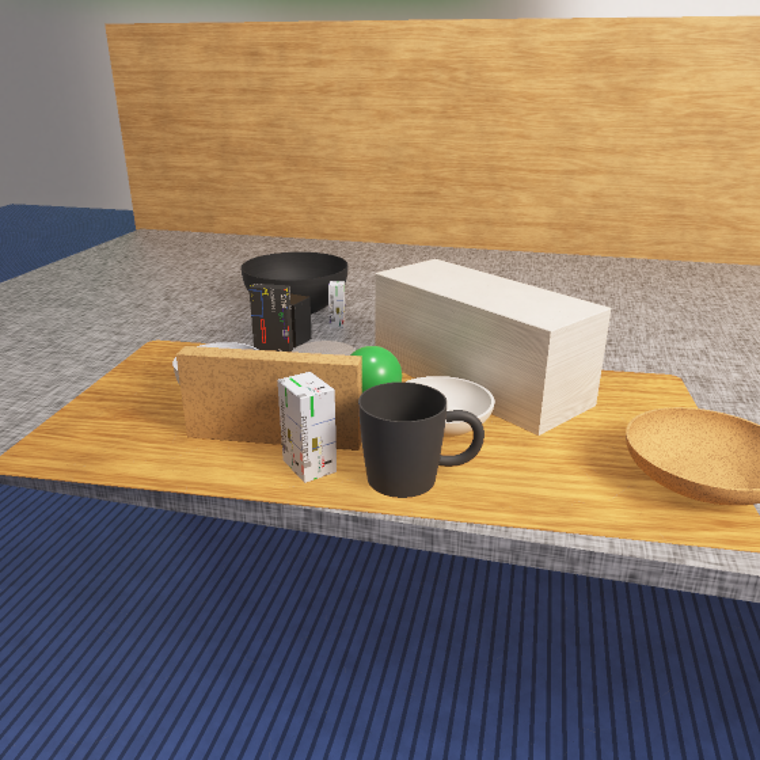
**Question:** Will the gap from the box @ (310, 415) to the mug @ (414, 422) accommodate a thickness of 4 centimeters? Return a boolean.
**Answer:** False

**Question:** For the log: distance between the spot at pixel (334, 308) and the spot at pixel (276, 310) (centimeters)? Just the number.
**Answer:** 14

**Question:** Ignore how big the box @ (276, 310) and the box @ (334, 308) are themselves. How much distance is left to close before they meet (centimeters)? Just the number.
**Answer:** 11

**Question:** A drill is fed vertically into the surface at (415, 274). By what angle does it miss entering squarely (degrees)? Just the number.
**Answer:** 0

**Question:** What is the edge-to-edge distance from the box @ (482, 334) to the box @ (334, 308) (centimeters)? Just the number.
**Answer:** 12

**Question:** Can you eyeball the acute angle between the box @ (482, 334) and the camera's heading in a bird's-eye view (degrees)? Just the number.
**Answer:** 41

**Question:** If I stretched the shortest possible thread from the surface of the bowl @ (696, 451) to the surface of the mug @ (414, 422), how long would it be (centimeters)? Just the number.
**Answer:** 13

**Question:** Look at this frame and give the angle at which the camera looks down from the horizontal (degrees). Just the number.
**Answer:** 25

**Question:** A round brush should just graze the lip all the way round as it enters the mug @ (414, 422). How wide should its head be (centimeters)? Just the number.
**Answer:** 7

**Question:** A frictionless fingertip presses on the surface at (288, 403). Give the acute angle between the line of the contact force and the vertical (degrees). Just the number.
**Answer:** 90

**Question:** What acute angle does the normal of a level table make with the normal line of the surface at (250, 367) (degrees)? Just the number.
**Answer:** 90

